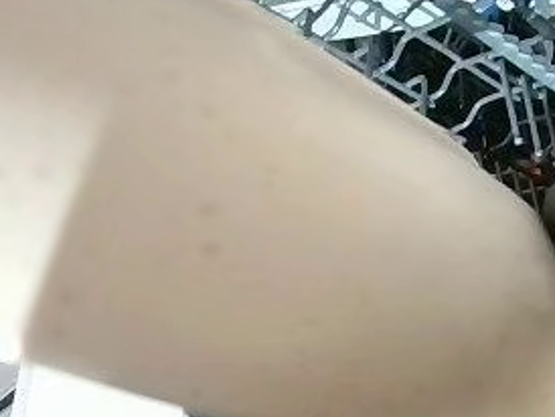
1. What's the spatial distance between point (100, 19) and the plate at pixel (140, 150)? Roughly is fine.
13 mm.
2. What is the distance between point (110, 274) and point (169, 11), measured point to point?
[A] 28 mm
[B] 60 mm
[A] 28 mm
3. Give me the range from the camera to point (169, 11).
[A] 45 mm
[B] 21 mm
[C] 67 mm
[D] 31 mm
[C] 67 mm
